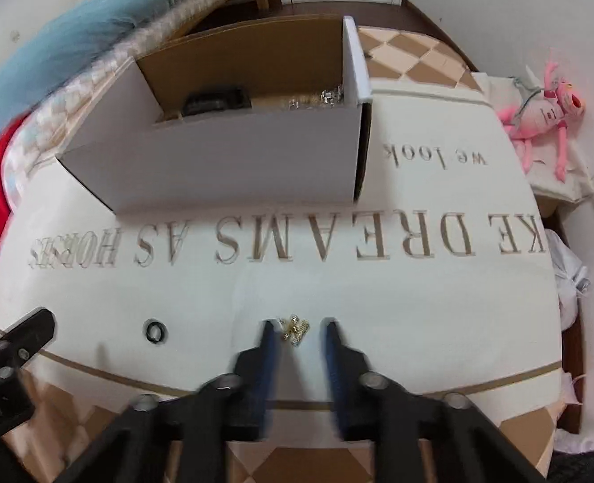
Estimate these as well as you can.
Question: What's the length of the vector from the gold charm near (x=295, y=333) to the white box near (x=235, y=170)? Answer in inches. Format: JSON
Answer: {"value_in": 3.4}

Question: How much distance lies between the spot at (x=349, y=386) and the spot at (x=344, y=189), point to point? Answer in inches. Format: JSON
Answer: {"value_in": 4.0}

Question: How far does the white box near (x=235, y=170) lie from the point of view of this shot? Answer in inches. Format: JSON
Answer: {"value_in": 5.3}

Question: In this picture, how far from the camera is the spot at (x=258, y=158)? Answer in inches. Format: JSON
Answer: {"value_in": 4.9}

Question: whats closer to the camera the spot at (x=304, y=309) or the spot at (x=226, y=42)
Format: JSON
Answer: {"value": "spot at (x=304, y=309)"}

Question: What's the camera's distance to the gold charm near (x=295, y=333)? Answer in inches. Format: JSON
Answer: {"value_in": 5.1}

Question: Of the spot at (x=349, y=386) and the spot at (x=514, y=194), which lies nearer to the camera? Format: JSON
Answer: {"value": "spot at (x=349, y=386)"}

